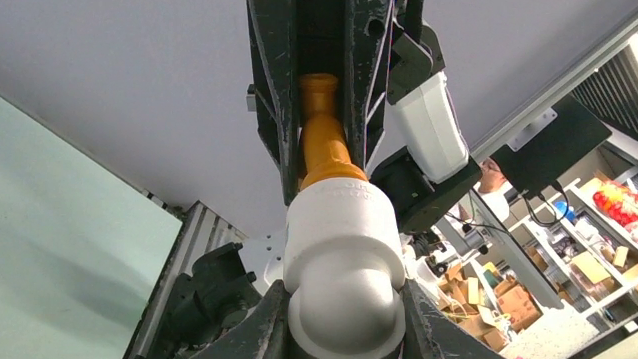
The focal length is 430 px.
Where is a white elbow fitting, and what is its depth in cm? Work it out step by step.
Pixel: (343, 264)
Edge pixels: (291, 298), (399, 298)
Apparent size = 399 - 291 = 108 px
Physical size ≈ 3.0 cm
Distance = focal length × physical size / apparent size = 430 × 3.0 / 108 = 11.9 cm
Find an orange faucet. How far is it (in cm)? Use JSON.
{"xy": [326, 156], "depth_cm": 17.7}
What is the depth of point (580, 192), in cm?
450.3
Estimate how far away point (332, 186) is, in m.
0.140
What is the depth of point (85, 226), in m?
0.577
